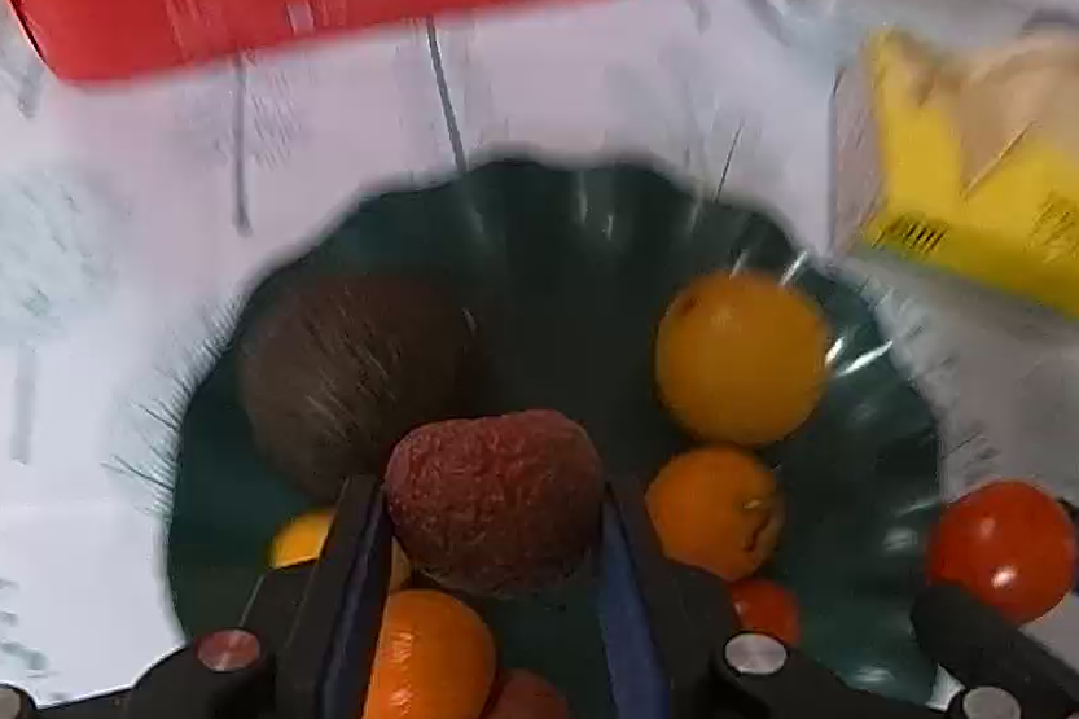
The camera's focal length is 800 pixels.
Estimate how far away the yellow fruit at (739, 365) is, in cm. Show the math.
Real size ≈ 5.0 cm
Endpoints: (728, 442), (753, 272)
Size in pixels = √((753 - 728)² + (442 - 272)²) = 172 px
Depth = focal length · real size / size in pixels = 800 · 5.0 / 172 = 23.3 cm
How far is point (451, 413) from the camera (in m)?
0.207
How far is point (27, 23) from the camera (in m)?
0.273
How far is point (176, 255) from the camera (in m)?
0.272
